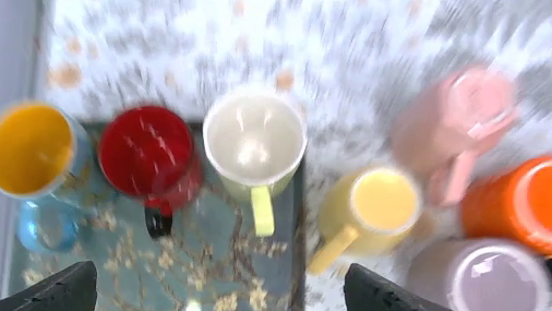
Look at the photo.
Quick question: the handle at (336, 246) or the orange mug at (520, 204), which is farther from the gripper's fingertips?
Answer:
the orange mug
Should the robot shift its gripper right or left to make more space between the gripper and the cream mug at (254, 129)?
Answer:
left
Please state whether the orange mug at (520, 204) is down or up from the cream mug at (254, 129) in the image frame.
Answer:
down
